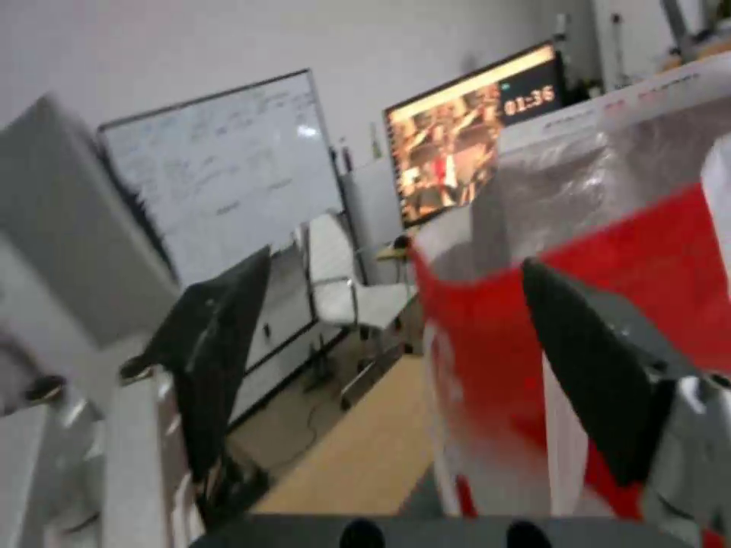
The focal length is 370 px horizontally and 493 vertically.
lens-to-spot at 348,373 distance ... 2.96 metres
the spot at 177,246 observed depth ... 2.47 metres
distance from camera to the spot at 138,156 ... 2.33 metres
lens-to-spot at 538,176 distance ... 0.48 metres
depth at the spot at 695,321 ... 0.21 metres
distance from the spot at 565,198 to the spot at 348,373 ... 2.61 metres
